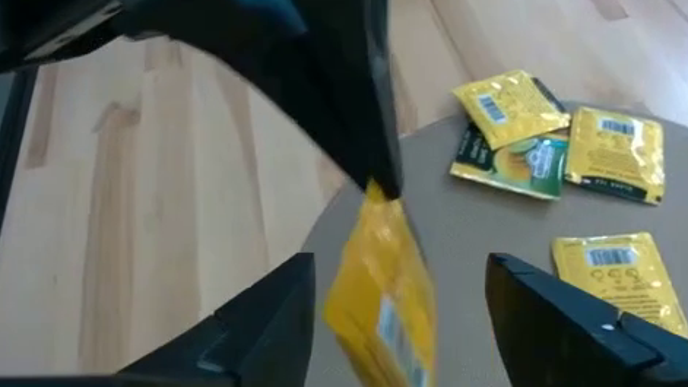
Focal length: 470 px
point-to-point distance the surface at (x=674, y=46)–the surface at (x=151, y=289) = 0.460 m.
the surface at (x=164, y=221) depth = 0.338 m.
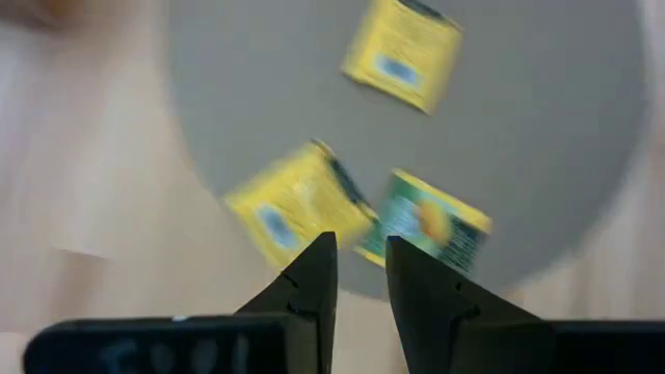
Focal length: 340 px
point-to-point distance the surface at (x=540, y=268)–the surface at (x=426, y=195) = 0.104 m.
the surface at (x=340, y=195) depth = 0.223 m.
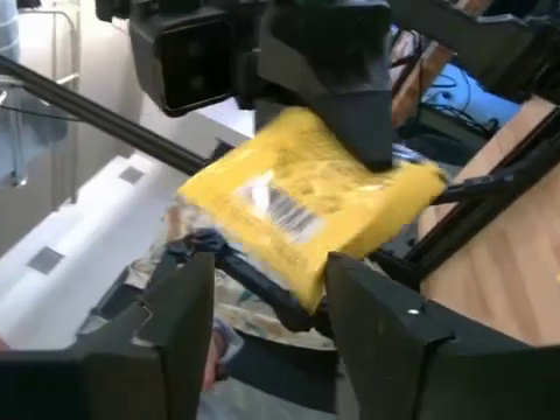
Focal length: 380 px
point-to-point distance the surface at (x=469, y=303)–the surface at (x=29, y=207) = 3.299 m.
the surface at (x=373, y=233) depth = 0.119 m.
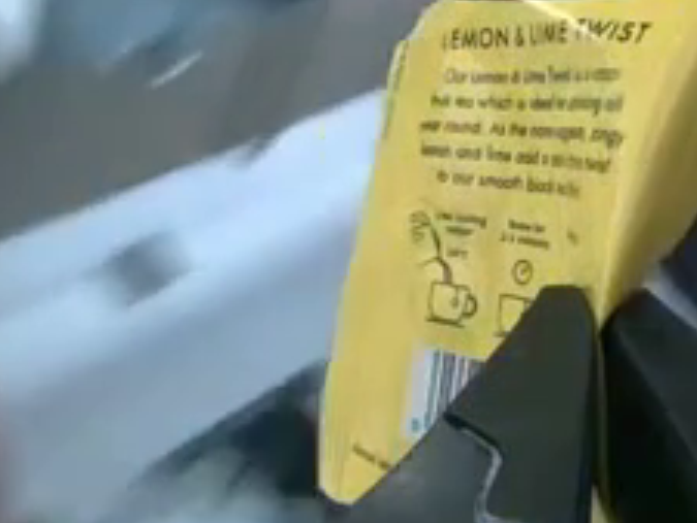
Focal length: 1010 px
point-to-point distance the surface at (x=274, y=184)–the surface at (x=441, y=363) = 3.530 m.
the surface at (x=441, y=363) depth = 0.118 m.
